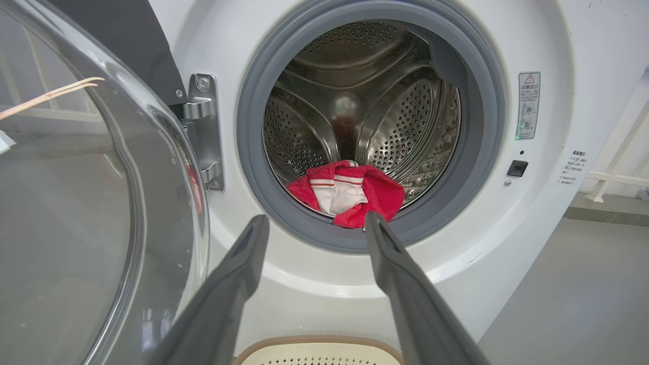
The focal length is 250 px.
Not the pixel distance, the real one: how far is the point at (398, 209) from the point at (376, 191)? Answer: About 5.0 cm, straight-line.
Does the gap between the lens and the point at (581, 126) exceed 50 cm? Write 1 for yes and 0 for no. Answer: 0
What depth would a depth sensor at the camera report for the point at (272, 278)? Answer: The point at (272, 278) sits about 35.1 cm away.
What is the distance between the camera and the point at (267, 208)? Answer: 31.4 cm or so.
Compute the depth difference, the point at (351, 99) minus the point at (398, 209). Answer: by 17.4 cm
What's the distance from my viewpoint to the point at (376, 191)? Answer: The camera is 42.7 cm from the point at (376, 191).
